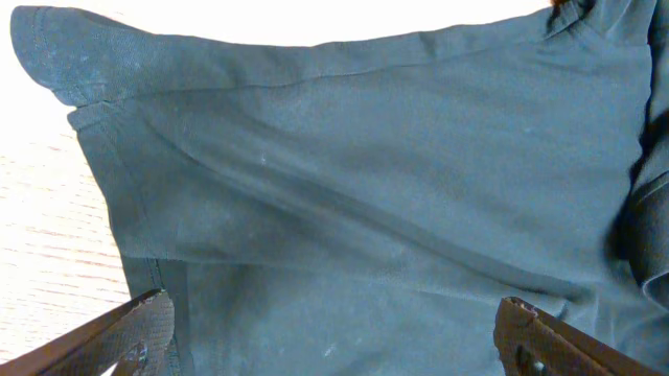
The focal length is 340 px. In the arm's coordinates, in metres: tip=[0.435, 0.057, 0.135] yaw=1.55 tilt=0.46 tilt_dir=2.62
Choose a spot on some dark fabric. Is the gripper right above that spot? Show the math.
Dark fabric: at (359, 187)
Where the gripper would land: (285, 226)
Error right in the picture ≈ 0.051 m
Error up in the picture ≈ 0.026 m
Picture right, in the arm's axes = (cos(yaw), sin(yaw)) = (cos(1.55), sin(1.55)) = (0.021, 1.000)
Picture up, in the arm's axes = (-sin(yaw), cos(yaw)) = (-1.000, 0.021)
Move = error right · picture right + error up · picture up = 0.051 · (0.021, 1.000) + 0.026 · (-1.000, 0.021) = (-0.025, 0.052) m
Target = tip + move = (0.435, 0.057) + (-0.025, 0.052) = (0.410, 0.109) m
Length of the move = √((-0.025)² + 0.052²) = 0.058 m
Lined up (within 0.02 m)? 0.058 ≥ 0.02, so no
